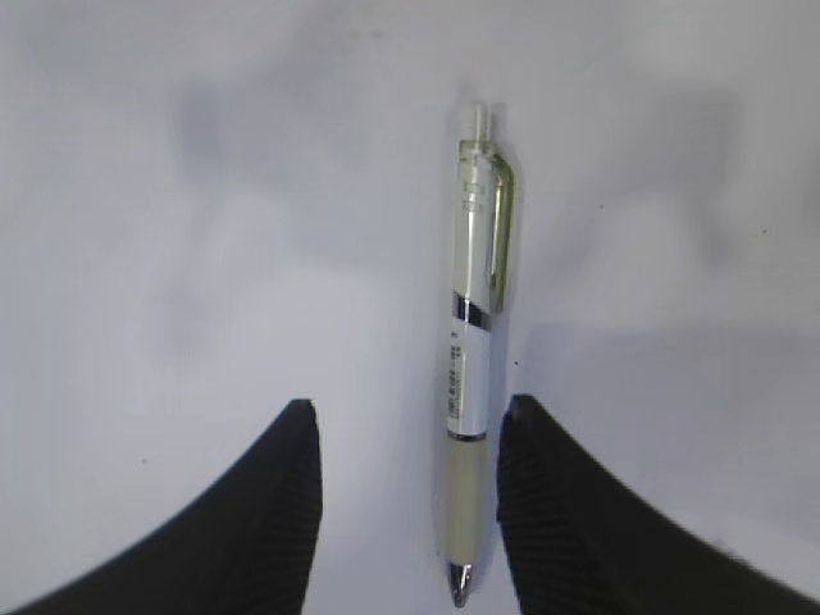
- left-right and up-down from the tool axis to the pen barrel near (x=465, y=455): Right: 1.8 centimetres and down: 4.9 centimetres
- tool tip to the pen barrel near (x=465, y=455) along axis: 4.7 centimetres
